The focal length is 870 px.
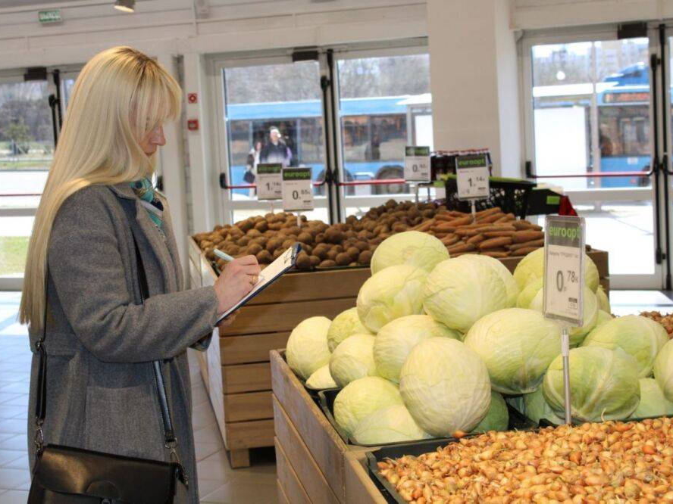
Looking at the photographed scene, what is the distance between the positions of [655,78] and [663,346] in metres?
7.09

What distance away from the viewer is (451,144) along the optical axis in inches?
304

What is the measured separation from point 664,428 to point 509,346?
0.40 meters

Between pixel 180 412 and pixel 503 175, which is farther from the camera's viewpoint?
pixel 503 175

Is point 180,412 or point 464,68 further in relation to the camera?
point 464,68

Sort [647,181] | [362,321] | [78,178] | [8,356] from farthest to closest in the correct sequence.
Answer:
[647,181]
[8,356]
[362,321]
[78,178]

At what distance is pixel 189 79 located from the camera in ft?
32.0

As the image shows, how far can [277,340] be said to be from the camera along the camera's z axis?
4450mm

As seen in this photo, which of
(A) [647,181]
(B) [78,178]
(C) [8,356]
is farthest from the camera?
(A) [647,181]

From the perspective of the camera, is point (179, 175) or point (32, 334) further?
point (179, 175)

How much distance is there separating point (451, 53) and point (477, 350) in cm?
589

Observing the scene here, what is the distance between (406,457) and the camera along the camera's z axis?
5.75 feet

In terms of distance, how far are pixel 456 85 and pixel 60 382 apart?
20.4 feet

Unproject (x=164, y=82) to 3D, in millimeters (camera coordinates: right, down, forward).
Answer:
(-378, -372, 1920)

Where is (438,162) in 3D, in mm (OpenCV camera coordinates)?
(782, -689, 6684)

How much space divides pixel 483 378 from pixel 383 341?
344mm

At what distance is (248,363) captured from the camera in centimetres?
446

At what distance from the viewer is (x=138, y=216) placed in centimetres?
191

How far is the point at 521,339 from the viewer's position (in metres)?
2.04

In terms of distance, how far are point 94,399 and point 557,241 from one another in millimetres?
1052

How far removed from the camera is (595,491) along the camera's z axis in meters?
1.47

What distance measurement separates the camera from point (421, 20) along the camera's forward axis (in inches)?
357

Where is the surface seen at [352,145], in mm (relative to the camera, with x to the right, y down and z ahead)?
(175, -1196, 9795)
